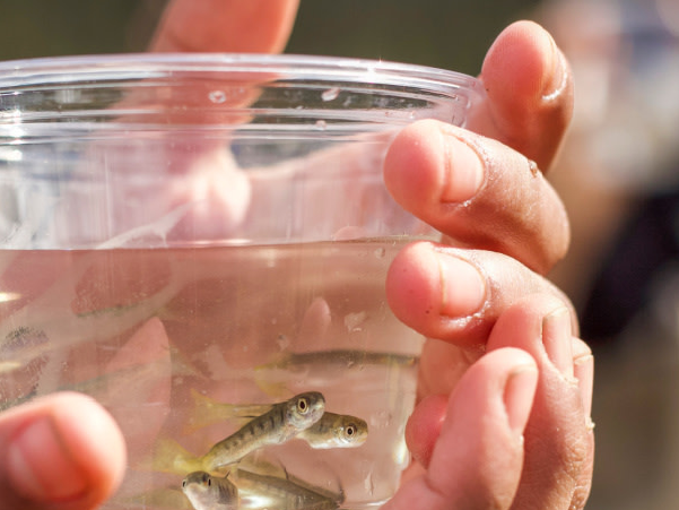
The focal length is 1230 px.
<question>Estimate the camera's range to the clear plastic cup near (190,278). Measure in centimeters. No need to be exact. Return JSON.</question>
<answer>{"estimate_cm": 22}</answer>
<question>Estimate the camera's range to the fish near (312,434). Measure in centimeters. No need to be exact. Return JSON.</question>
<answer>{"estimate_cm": 22}</answer>
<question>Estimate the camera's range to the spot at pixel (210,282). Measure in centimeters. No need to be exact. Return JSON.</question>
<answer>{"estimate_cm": 22}</answer>
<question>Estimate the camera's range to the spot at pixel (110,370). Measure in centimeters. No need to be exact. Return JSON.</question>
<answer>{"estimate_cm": 22}</answer>
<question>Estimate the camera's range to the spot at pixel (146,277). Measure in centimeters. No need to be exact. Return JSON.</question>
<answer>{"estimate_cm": 22}</answer>
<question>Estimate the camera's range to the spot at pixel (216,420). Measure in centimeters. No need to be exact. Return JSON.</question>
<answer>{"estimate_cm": 22}</answer>
